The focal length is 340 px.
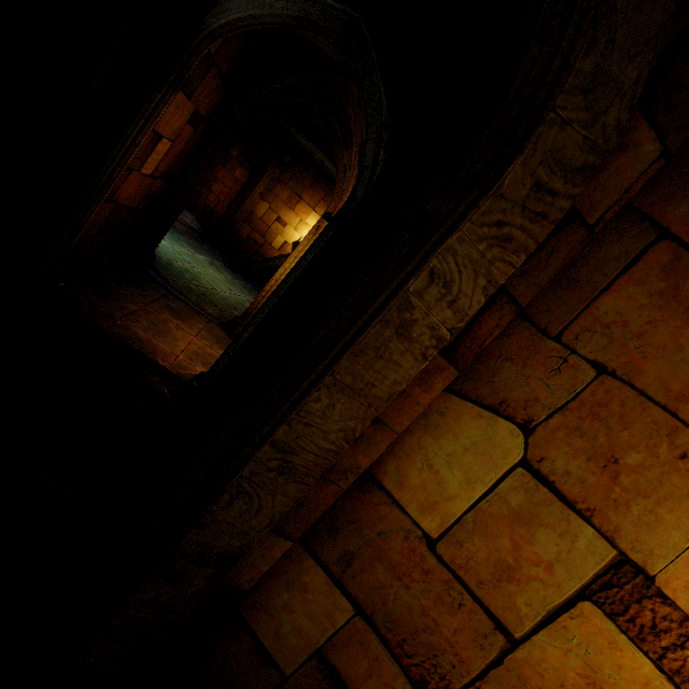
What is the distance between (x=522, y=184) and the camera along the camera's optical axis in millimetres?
1520

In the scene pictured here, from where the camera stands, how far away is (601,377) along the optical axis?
66.2 inches

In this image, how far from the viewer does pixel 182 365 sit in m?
6.11

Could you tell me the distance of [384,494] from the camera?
1.95 meters

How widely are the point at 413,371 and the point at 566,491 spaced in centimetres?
94

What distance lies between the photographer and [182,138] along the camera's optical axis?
653 cm

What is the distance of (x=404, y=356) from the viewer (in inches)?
67.4

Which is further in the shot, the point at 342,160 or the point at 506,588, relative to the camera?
the point at 342,160

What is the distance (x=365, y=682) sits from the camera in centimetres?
192

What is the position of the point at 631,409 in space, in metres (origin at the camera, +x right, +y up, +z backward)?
(1.37, -0.31, -1.64)

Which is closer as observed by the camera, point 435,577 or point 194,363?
point 435,577

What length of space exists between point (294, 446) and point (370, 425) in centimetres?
43

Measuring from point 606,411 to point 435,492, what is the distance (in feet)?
3.07

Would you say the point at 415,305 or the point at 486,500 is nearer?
the point at 415,305

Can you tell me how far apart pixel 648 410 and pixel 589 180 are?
112 cm

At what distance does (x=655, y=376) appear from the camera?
5.32 feet

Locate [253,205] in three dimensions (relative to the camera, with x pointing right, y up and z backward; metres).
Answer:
(-4.15, 6.37, -15.73)

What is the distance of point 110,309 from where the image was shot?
5.91 m

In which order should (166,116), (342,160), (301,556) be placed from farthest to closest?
1. (342,160)
2. (166,116)
3. (301,556)

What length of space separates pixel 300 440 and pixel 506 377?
112 cm

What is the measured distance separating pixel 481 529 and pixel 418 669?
0.83m

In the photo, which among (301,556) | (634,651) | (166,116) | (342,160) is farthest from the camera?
(342,160)

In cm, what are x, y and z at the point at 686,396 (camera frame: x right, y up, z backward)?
(156, -24, -157)
